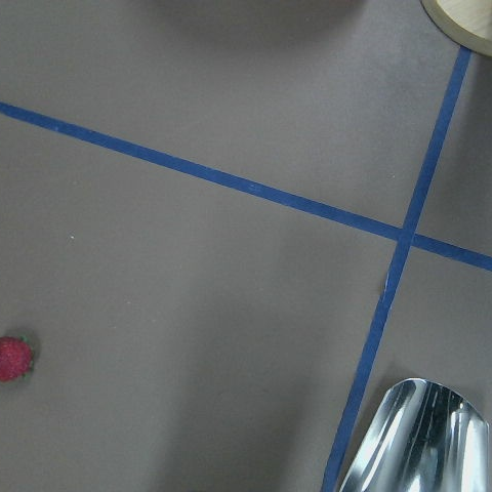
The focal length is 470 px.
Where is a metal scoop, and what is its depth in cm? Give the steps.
Pixel: (419, 442)
Edges: (365, 435), (488, 435)
Size in pixels = 488 - 365 = 123 px
Real size ≈ 8.4 cm
Depth = focal length × real size / size in pixels = 470 × 8.4 / 123 = 32.1 cm
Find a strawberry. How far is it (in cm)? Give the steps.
Pixel: (6, 359)
Edges: (10, 335), (10, 381)
Size in pixels = 381 - 335 = 46 px
Real size ≈ 3.2 cm
Depth = focal length × real size / size in pixels = 470 × 3.2 / 46 = 32.7 cm
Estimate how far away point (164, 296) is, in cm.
35.3
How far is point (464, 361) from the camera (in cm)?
33.9
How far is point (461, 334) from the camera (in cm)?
34.1
